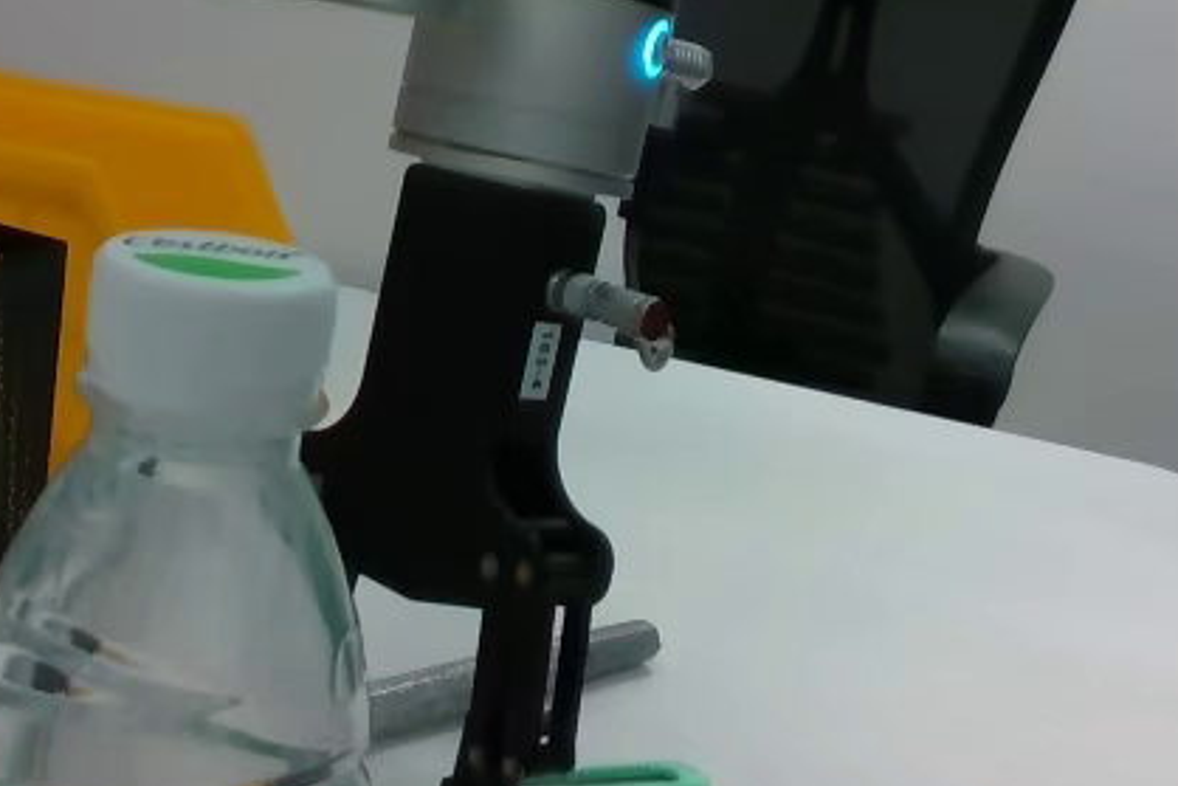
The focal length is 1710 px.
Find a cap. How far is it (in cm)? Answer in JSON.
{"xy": [209, 322], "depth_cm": 20.5}
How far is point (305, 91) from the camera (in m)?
0.951
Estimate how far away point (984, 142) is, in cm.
168.6
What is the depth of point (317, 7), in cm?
93.6
